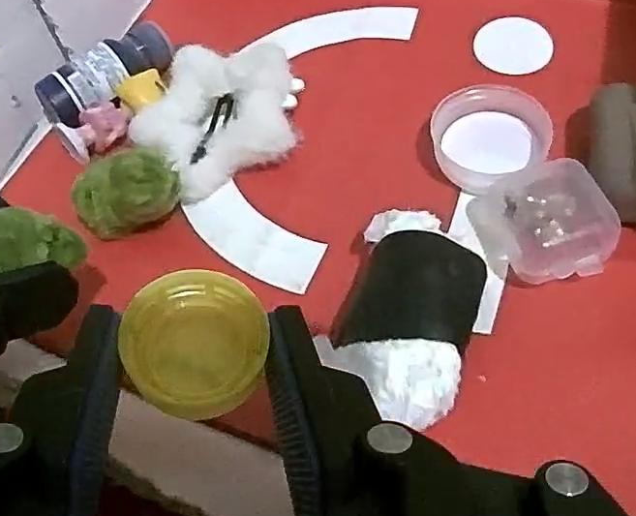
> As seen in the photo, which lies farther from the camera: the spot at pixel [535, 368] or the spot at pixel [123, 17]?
The spot at pixel [123, 17]
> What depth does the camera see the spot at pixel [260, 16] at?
Roughly 250 millimetres
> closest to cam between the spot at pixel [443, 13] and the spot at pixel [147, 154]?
The spot at pixel [147, 154]
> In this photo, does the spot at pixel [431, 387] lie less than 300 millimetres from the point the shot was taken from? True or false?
True
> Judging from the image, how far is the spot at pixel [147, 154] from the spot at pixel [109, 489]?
Roughly 103 millimetres
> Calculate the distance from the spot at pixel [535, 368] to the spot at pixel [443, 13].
Roughly 153 millimetres
